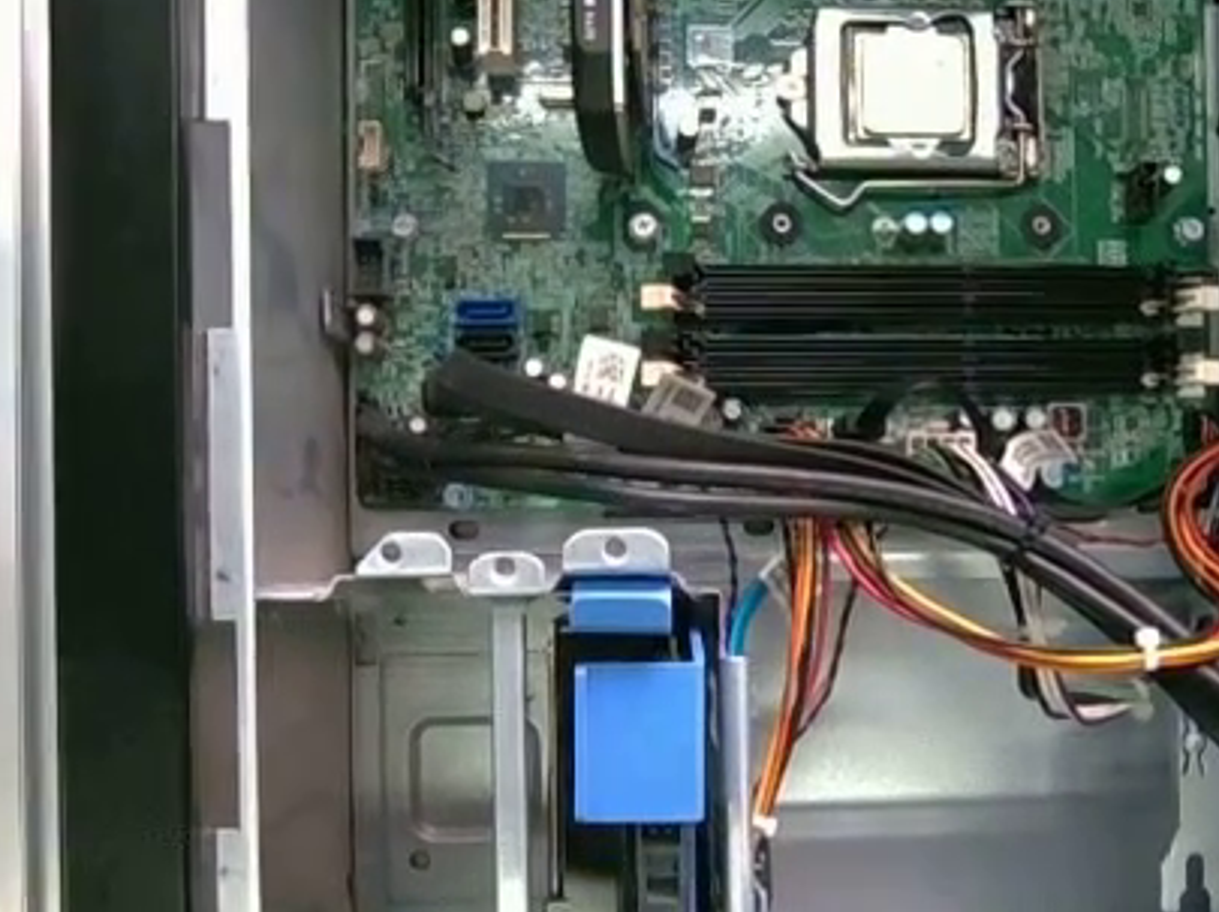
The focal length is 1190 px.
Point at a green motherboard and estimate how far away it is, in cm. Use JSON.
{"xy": [489, 221], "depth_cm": 33.0}
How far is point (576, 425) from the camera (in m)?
0.264
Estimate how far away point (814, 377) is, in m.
0.328
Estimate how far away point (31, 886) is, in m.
0.344
